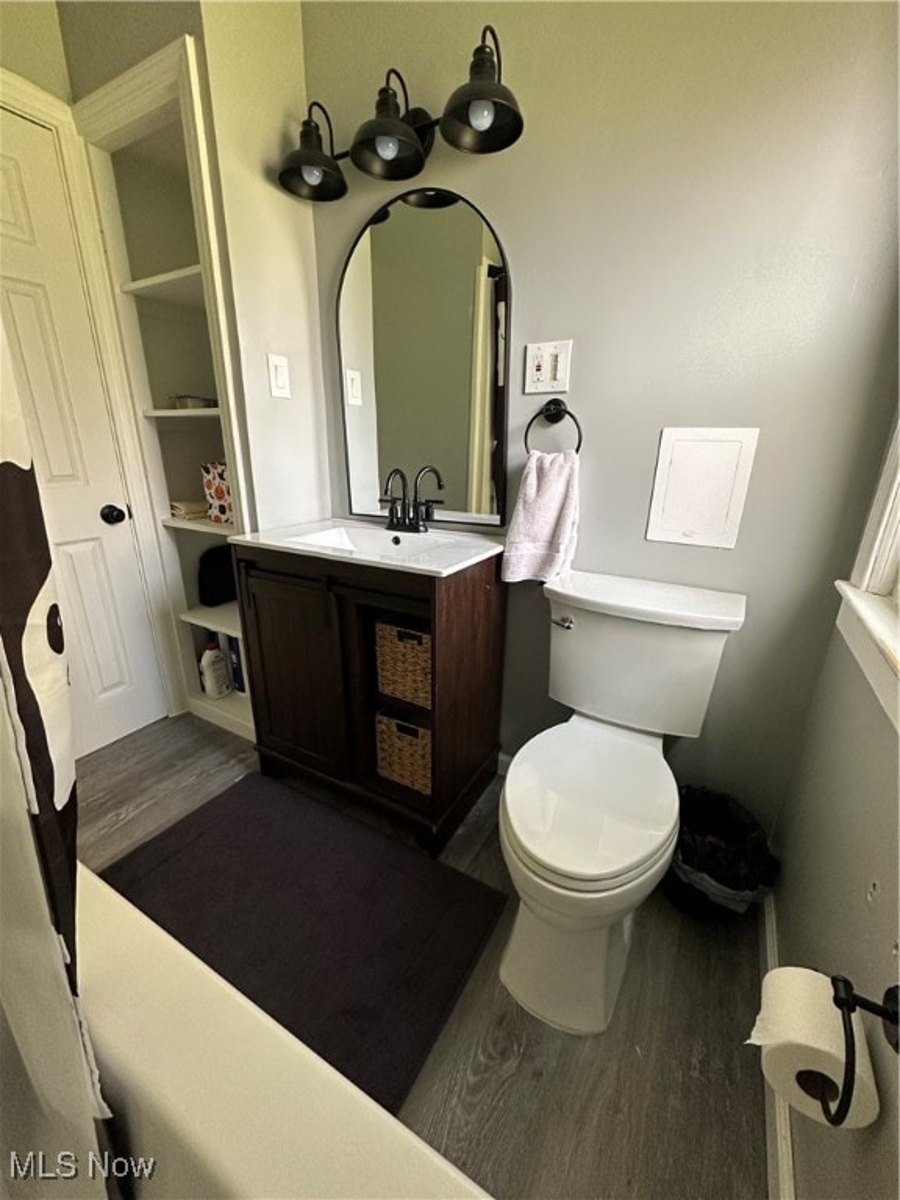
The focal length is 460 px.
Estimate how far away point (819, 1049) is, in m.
0.597
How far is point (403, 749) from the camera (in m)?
1.435
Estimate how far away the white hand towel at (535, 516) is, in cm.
135.1
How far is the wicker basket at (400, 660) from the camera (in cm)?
135.8
